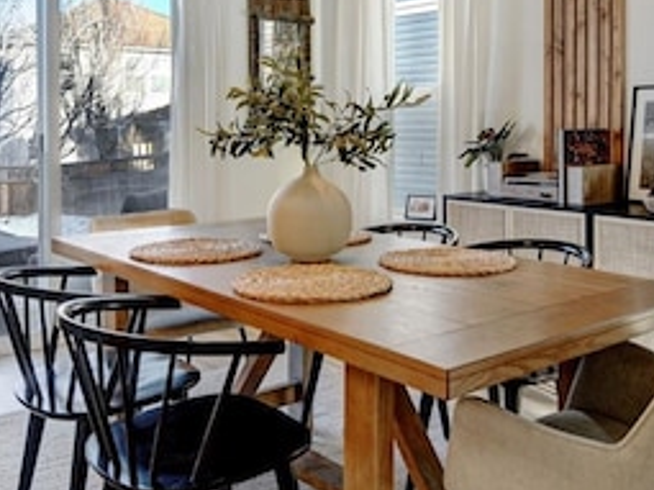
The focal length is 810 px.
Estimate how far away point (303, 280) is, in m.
1.920
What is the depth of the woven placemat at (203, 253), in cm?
238.9
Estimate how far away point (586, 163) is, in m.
3.544
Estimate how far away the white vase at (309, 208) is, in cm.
225.6
